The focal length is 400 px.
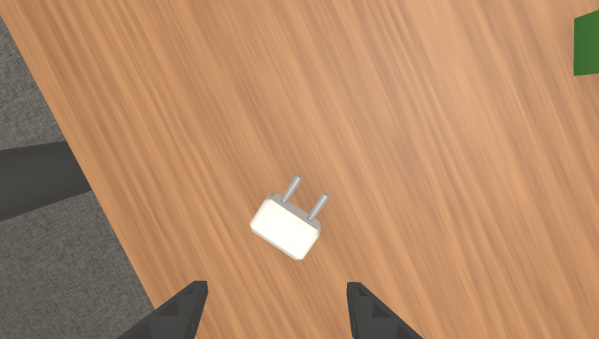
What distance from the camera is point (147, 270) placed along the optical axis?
0.274 meters

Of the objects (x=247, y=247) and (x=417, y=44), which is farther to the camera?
(x=247, y=247)

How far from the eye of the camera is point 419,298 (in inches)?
9.79

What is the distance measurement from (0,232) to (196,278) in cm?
109.1

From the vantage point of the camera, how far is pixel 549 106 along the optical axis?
21.9cm

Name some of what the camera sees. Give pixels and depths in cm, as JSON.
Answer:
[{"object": "charger", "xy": [288, 222], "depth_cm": 22.9}]

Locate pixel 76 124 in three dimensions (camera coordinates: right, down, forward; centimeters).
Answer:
(-14.7, -3.0, 26.2)

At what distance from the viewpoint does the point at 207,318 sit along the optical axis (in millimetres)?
273

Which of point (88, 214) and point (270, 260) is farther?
point (88, 214)

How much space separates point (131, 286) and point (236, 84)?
0.962 meters

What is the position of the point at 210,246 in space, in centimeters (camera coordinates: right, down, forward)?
(-5.9, 5.1, 26.3)

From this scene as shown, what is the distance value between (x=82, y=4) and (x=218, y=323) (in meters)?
0.224

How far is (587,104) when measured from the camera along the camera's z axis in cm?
21.6

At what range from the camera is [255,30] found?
235mm

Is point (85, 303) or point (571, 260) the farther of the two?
point (85, 303)

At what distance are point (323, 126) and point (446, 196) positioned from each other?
84mm

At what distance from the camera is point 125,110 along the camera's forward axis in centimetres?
25.5

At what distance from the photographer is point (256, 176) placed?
9.86 inches
